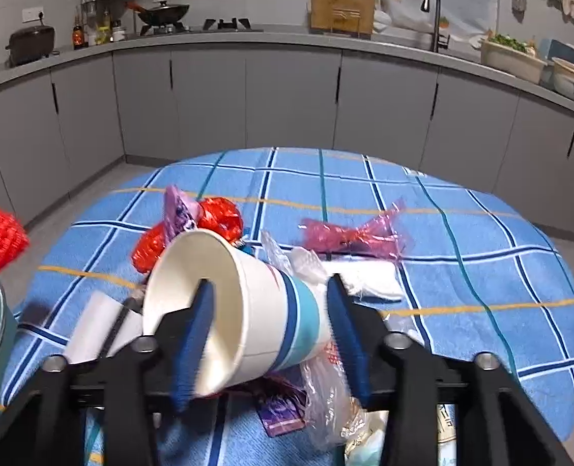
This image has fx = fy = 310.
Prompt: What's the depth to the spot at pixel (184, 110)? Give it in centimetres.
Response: Depth: 147 centimetres.

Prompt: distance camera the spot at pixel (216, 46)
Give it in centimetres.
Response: Close to 123 centimetres.

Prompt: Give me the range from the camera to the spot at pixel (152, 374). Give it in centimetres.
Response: About 7 centimetres.

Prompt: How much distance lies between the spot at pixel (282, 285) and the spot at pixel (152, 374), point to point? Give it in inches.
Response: About 3 inches, straight-line.

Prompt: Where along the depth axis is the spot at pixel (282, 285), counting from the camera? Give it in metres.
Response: 0.14 metres.

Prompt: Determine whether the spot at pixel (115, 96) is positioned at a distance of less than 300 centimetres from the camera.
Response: yes

